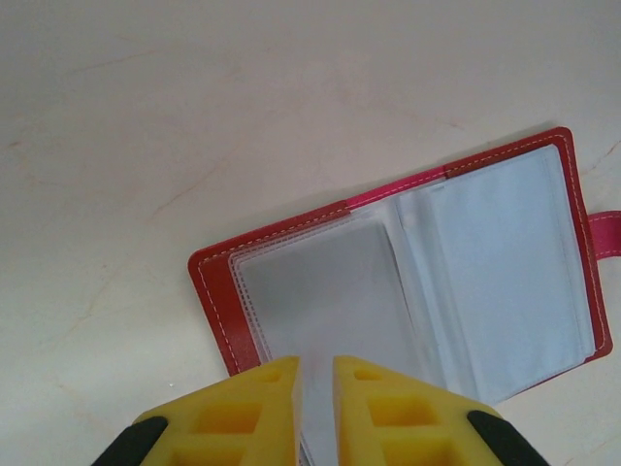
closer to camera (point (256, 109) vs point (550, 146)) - Point (256, 109)
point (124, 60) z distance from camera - 12 cm
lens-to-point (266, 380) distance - 8 cm
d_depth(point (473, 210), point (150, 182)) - 3 cm
